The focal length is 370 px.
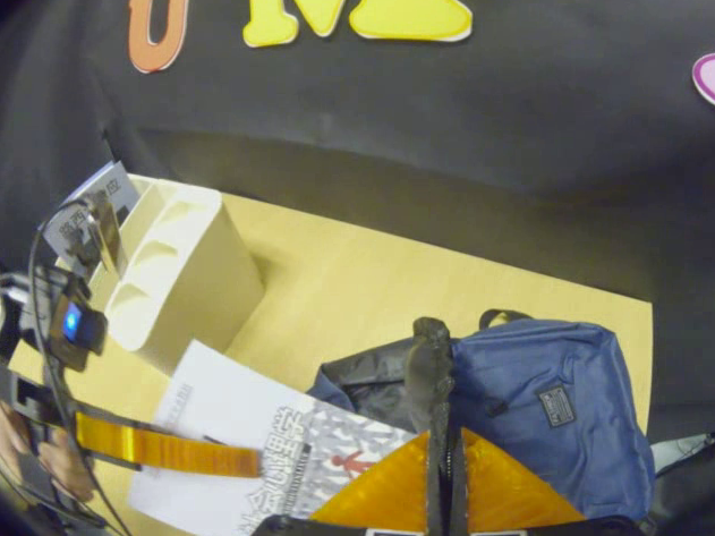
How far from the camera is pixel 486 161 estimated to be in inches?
15.71

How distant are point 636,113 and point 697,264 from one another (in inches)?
8.94

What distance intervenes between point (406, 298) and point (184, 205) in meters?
0.348

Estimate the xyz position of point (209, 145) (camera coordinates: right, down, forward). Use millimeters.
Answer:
(-308, -277, 671)

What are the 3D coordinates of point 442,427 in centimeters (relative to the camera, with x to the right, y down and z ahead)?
(2.9, 6.7, 12.3)

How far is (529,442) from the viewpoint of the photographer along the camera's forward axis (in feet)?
0.993

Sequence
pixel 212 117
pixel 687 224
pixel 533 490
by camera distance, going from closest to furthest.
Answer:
1. pixel 533 490
2. pixel 687 224
3. pixel 212 117

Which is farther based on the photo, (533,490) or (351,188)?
(351,188)

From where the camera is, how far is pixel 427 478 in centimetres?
9.4

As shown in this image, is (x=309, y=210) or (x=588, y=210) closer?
(x=588, y=210)

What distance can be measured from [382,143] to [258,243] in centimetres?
32.2

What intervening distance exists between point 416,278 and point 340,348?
165mm

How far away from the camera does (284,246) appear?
25.58 inches

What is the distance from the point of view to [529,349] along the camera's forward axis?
357 millimetres

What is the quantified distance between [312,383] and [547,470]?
306 millimetres

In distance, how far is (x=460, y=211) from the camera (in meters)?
0.485

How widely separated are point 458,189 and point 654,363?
0.450 metres

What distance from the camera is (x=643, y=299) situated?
1.322 ft

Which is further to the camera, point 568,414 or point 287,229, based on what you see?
point 287,229

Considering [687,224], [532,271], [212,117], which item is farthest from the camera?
[212,117]

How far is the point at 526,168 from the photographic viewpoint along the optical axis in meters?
0.375

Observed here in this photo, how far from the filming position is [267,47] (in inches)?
17.60

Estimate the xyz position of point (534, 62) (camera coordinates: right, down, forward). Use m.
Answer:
(0.156, -0.237, 0.287)
